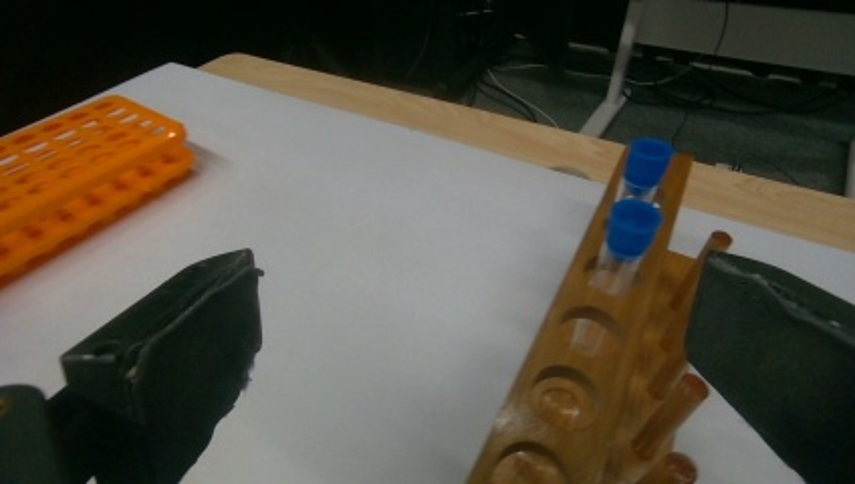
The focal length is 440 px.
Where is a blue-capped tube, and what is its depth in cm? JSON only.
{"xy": [634, 216], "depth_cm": 14.8}
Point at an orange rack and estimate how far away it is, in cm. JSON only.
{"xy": [93, 160], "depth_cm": 34.4}
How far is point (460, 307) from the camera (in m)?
0.278
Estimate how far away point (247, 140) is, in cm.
44.0
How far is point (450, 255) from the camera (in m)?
0.312
